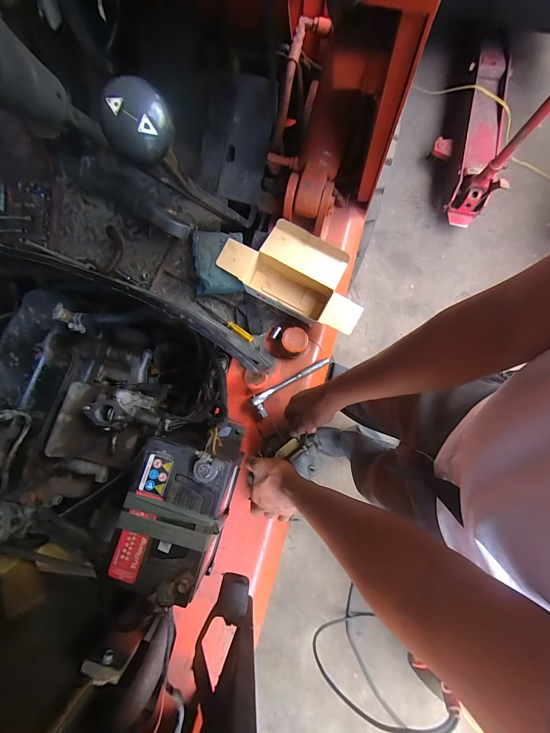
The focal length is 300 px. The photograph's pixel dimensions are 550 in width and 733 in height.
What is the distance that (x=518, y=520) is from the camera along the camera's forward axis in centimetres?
23.7

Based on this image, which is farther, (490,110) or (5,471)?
(490,110)

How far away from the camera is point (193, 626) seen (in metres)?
0.58

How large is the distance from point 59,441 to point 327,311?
556 millimetres

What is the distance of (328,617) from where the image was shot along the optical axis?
3.735ft

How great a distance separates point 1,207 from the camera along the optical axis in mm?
681

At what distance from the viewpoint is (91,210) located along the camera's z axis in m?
0.71

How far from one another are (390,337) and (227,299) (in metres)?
0.90

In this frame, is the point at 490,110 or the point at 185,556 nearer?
the point at 185,556

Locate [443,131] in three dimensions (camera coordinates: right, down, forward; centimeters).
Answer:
(81.6, -114.0, 146.6)

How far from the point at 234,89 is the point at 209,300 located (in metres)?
0.41

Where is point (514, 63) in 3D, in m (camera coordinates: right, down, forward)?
(1.099, -1.396, 1.396)

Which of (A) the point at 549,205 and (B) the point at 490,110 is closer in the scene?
(B) the point at 490,110

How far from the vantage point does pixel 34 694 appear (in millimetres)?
448

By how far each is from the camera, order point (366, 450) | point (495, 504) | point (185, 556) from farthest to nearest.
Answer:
point (366, 450) → point (185, 556) → point (495, 504)

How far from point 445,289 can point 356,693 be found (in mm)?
1654

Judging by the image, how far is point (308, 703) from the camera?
3.670ft

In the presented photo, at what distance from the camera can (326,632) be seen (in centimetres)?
116.0

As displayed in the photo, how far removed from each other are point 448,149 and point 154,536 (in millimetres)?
1925

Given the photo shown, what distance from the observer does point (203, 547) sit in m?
0.39

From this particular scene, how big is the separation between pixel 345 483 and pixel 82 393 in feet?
3.33

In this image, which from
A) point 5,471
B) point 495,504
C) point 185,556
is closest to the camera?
point 495,504

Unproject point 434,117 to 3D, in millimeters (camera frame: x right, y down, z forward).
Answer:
(764, -1203, 1455)
